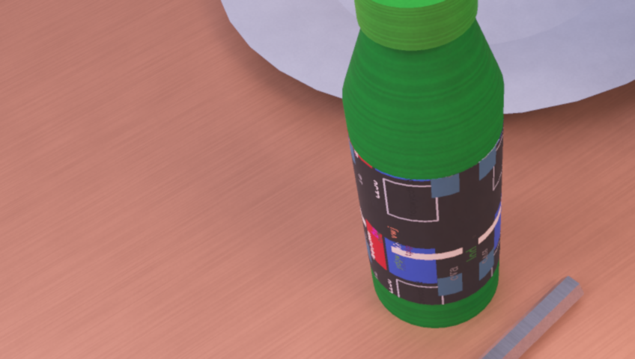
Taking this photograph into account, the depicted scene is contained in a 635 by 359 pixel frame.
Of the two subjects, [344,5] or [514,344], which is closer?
[514,344]

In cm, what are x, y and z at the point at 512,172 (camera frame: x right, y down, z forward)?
(7.3, -0.3, 33.6)

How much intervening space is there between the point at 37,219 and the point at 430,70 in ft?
0.653

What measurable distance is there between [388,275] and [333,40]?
132mm

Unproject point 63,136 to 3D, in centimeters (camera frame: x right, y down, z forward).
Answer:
(-10.8, -1.8, 38.2)

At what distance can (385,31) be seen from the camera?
0.693 feet

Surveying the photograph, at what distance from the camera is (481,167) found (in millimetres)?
243

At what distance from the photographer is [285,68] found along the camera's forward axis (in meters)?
0.368

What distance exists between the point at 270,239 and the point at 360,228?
34 mm

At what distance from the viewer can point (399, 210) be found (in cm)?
25.2

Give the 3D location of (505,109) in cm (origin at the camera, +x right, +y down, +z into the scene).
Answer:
(7.1, -2.6, 33.7)

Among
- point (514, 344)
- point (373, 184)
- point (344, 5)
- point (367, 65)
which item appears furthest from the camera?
point (344, 5)

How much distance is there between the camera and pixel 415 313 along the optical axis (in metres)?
0.294

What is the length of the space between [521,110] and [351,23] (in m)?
0.095

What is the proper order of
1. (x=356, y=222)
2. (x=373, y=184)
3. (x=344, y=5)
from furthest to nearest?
(x=344, y=5), (x=356, y=222), (x=373, y=184)

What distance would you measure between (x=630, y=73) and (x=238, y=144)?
15.5 cm

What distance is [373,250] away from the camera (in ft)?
0.931

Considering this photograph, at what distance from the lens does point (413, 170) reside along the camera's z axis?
23.7 centimetres

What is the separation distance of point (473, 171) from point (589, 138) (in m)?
0.118

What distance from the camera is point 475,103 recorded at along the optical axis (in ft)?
0.744

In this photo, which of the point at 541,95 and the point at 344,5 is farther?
the point at 344,5

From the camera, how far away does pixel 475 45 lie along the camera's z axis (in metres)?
0.222

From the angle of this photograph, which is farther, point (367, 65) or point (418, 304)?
point (418, 304)
